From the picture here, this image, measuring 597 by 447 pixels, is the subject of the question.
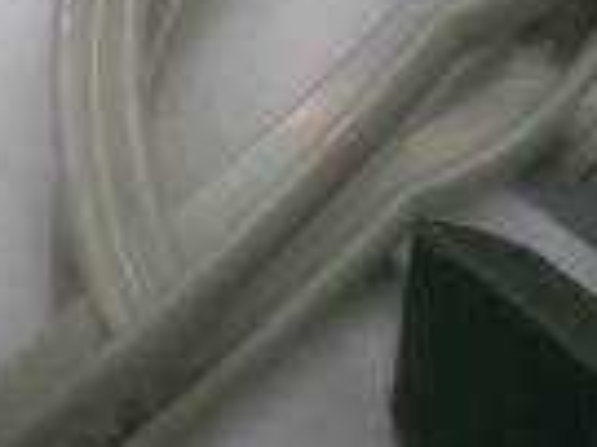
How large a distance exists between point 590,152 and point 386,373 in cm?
3.1

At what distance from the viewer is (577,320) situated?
0.078 meters

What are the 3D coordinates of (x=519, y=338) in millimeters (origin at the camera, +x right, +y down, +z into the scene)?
(16, 9, 79)

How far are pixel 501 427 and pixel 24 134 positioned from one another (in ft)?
0.215

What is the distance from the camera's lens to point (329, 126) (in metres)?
0.088

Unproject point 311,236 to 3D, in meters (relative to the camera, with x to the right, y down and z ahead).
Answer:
(0.001, 0.001, 0.093)

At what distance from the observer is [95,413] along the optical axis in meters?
0.088

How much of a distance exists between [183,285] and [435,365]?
0.023m

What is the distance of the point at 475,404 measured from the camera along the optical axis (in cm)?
8.4

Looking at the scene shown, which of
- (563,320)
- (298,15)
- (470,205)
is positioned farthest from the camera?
(298,15)

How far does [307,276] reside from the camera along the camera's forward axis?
3.68 inches

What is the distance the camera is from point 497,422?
0.267 feet

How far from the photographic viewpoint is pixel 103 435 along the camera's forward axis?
10.1cm

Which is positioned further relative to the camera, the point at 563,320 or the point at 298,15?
the point at 298,15

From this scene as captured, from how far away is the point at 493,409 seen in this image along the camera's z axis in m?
0.082

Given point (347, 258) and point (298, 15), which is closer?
point (347, 258)

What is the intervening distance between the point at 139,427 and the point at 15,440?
0.069 ft

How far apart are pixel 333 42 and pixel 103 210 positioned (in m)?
0.043

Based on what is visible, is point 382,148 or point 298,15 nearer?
point 382,148

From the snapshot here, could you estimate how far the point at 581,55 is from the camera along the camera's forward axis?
97 mm

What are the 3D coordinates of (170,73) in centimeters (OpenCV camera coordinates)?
(-1.6, -1.8, 11.7)

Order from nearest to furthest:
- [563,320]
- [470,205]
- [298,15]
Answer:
[563,320], [470,205], [298,15]

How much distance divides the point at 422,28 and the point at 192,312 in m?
0.032
